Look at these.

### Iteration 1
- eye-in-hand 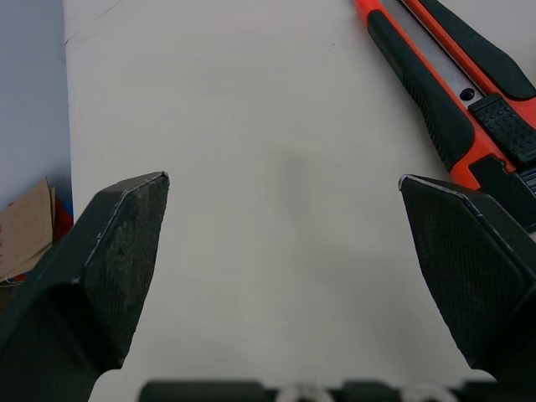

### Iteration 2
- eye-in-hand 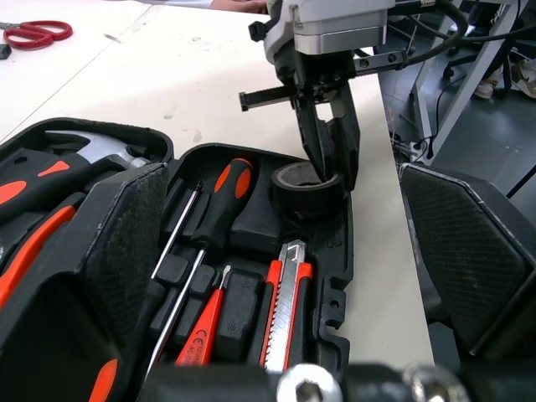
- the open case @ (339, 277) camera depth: 20.0 cm
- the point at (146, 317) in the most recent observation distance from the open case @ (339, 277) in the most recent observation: 11.4 cm
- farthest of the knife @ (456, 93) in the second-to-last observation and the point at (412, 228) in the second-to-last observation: the knife @ (456, 93) in the second-to-last observation
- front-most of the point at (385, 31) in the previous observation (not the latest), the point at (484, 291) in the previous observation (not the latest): the point at (484, 291) in the previous observation (not the latest)
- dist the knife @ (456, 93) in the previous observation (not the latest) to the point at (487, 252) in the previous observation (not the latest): 10.2 cm
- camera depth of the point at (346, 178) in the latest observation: 24.3 cm
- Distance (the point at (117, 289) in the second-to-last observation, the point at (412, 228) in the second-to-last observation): 7.7 cm
